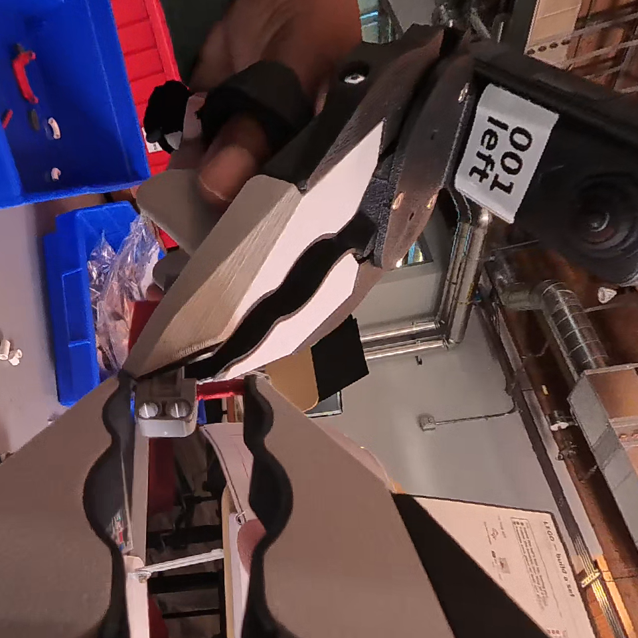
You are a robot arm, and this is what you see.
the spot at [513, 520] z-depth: 28.5 inches
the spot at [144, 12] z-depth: 29.0 inches
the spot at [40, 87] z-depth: 24.9 inches
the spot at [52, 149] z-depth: 24.6 inches
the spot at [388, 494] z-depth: 3.7 inches
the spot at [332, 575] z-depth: 2.9 inches
